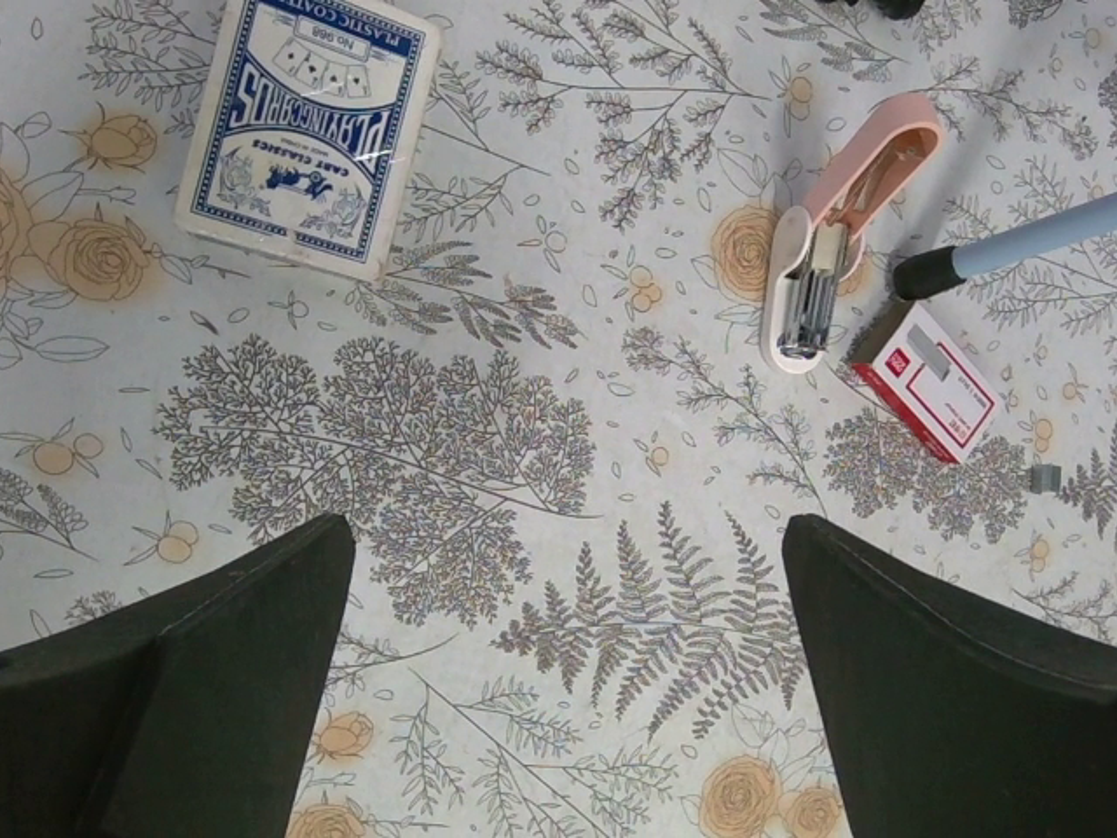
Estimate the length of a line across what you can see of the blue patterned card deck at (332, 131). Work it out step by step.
True span ~ 6.5 cm
Endpoints: (203, 98), (412, 152)
Span in pixels = sqrt((412 - 203)**2 + (152 - 98)**2) = 216 px
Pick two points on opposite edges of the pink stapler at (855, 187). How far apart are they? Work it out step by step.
True span ~ 10.6 cm
Endpoints: (765, 353), (907, 95)
Span in pixels = sqrt((907 - 765)**2 + (353 - 95)**2) = 294 px
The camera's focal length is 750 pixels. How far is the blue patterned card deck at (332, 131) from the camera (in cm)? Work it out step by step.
Distance from the camera = focal length * true span / span in pixels = 750 * 6.5 / 216 = 22.6 cm
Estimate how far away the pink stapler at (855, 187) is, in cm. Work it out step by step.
Distance from the camera = focal length * true span / span in pixels = 750 * 10.6 / 294 = 27.0 cm
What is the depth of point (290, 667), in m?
0.115
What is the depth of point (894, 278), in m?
0.327
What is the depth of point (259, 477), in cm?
26.4
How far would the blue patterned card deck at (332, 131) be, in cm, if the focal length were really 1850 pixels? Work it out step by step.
Distance from the camera = focal length * true span / span in pixels = 1850 * 6.5 / 216 = 55.7 cm
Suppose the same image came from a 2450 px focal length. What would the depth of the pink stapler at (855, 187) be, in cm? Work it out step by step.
Distance from the camera = focal length * true span / span in pixels = 2450 * 10.6 / 294 = 88.3 cm
